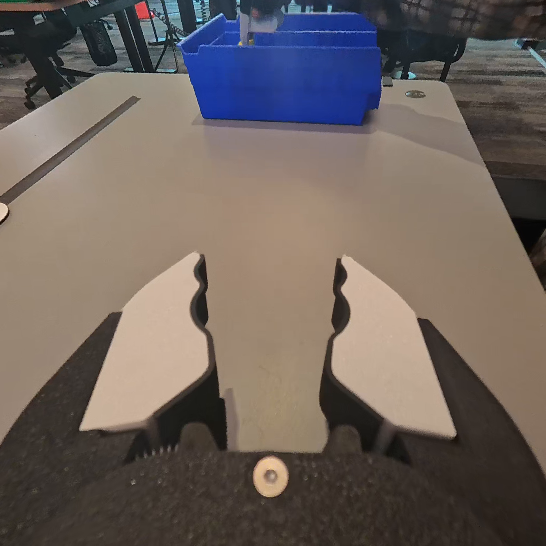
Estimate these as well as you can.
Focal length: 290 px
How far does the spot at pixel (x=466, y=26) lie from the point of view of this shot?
37 cm.
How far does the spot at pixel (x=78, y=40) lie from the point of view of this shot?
392 cm.
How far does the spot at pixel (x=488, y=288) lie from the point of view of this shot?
25 cm.
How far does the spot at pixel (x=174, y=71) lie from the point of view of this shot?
294 cm.
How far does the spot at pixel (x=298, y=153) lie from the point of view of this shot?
41 cm.
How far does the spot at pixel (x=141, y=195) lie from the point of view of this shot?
36 cm.
